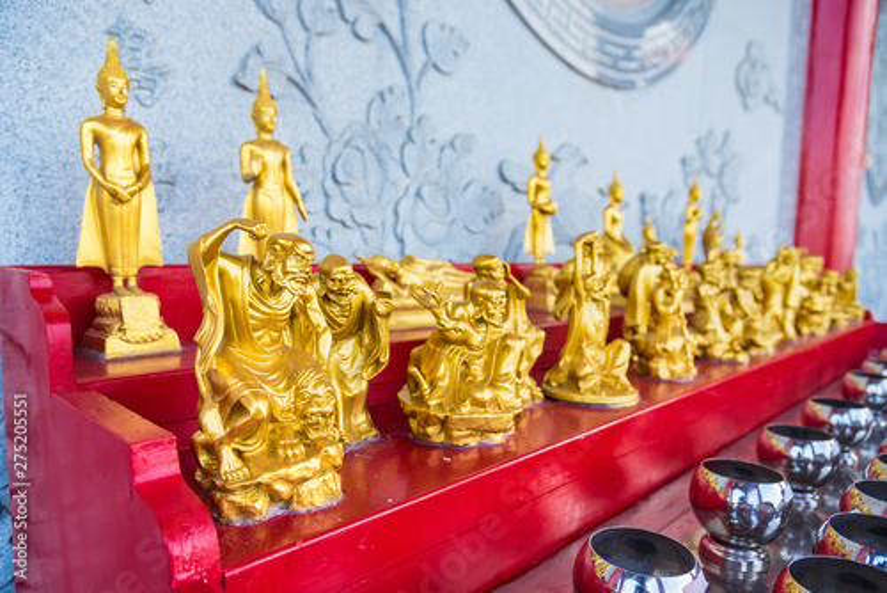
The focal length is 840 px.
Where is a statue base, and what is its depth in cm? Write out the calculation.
Position in the image: (277, 487)
Opposite edges: (204, 503), (337, 474)
Apparent size = sqrt((337 - 204)^2 + (503 - 474)^2) = 136 px
Real size: about 10.2 cm
Depth = focal length * real size / apparent size = 840 * 10.2 / 136 = 63.0 cm
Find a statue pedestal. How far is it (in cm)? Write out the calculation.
Position in the image: (128, 329)
Opposite edges: (84, 332), (169, 327)
Apparent size = sqrt((169 - 84)^2 + (332 - 327)^2) = 85 px
Real size: about 8.2 cm
Depth = focal length * real size / apparent size = 840 * 8.2 / 85 = 81.0 cm
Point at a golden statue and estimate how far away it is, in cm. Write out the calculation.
Position in the image: (119, 222)
Opposite edges: (109, 41), (130, 354)
Apparent size = sqrt((130 - 109)^2 + (354 - 41)^2) = 314 px
Real size: about 30.3 cm
Depth = focal length * real size / apparent size = 840 * 30.3 / 314 = 81.1 cm
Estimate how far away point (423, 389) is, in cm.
78.0
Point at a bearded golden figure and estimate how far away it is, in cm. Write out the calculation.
Position in the image: (263, 379)
Opposite edges: (245, 219), (270, 506)
Apparent size = sqrt((270 - 245)^2 + (506 - 219)^2) = 288 px
Real size: about 22.4 cm
Depth = focal length * real size / apparent size = 840 * 22.4 / 288 = 65.3 cm
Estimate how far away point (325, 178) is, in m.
1.135
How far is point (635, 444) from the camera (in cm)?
89.6
